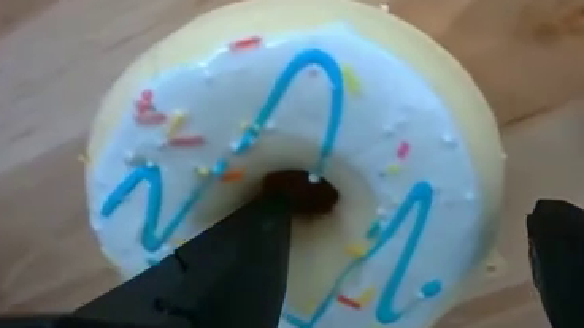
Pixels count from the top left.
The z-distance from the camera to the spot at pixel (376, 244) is 0.095 m.
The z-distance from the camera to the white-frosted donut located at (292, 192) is 0.104 m.
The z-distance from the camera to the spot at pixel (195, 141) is 0.089 m.
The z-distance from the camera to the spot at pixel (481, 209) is 0.089 m.
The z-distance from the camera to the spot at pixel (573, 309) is 0.082 m.
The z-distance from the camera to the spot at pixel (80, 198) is 0.137 m.
